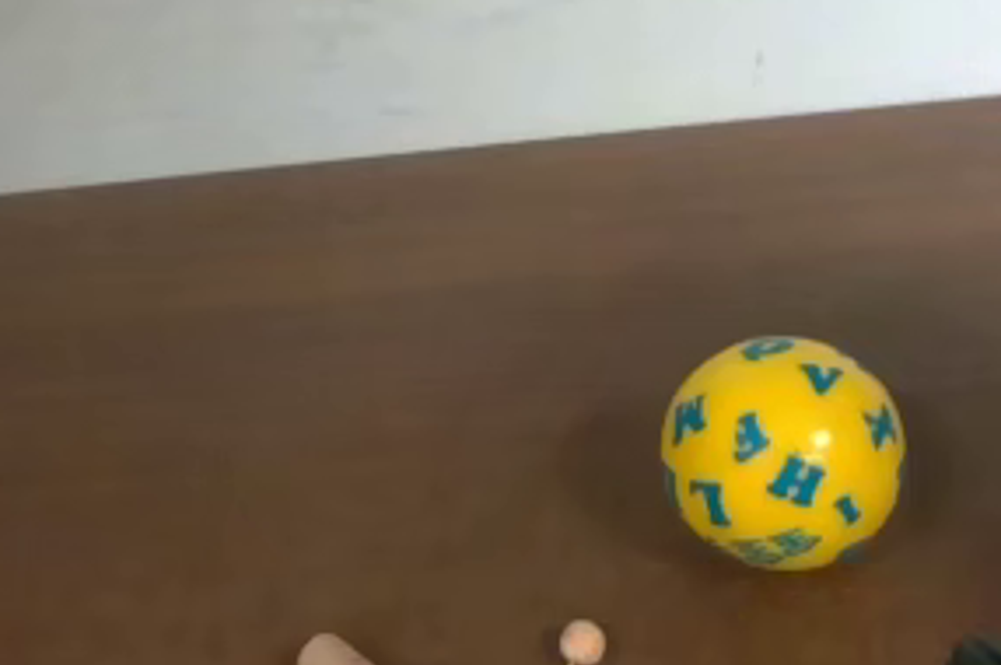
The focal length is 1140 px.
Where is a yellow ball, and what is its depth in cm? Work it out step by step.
Location: (778, 442)
Edge pixels: (663, 453), (904, 453)
Size in pixels = 904 − 663 = 241 px
True size ≈ 6.7 cm
Depth = focal length × true size ÷ size in pixels = 1140 × 6.7 ÷ 241 = 31.7 cm
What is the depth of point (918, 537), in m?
0.344
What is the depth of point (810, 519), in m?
0.315
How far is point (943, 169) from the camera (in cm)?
55.1
